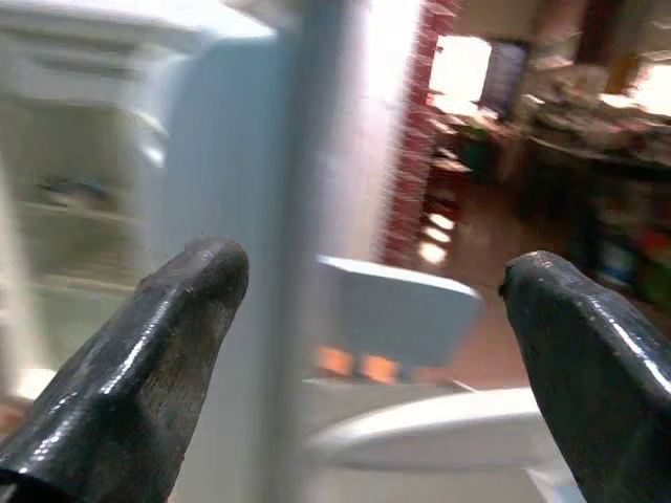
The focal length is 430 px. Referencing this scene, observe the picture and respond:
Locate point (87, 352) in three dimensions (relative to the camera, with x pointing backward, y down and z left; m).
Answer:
(-0.061, 0.015, 0.036)

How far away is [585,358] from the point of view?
70 millimetres

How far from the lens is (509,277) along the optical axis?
0.102m

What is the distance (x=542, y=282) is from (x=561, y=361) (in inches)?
0.63

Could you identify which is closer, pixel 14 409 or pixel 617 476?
pixel 617 476

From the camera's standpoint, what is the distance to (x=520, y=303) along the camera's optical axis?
0.308ft

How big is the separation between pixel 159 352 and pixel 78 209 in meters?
0.886

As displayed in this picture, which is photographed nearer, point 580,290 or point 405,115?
point 580,290

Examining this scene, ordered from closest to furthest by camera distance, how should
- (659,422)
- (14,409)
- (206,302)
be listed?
(659,422), (206,302), (14,409)

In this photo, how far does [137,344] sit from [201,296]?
0.65 inches

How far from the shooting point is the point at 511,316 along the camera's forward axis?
100mm

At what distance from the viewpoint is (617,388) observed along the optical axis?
0.063 metres

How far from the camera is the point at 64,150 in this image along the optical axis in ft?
2.856

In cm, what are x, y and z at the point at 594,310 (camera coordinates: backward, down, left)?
(-7.0, 1.1, -4.4)

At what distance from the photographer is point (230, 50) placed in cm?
22.6

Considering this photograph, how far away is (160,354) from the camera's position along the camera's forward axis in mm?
62

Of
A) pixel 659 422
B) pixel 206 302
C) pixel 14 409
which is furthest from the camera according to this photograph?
pixel 14 409

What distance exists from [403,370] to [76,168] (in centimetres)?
80.9

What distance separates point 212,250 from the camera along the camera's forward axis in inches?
3.51

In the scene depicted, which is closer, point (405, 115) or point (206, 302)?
point (206, 302)

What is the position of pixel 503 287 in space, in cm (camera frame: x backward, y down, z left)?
(-10.5, 1.0, -4.2)
